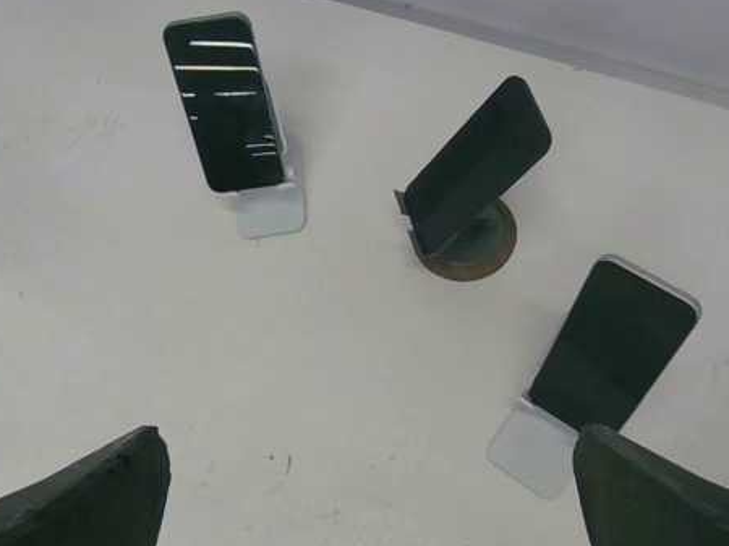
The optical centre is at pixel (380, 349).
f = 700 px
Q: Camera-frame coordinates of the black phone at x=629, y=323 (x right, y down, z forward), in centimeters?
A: (15.7, -1.7, 44.0)
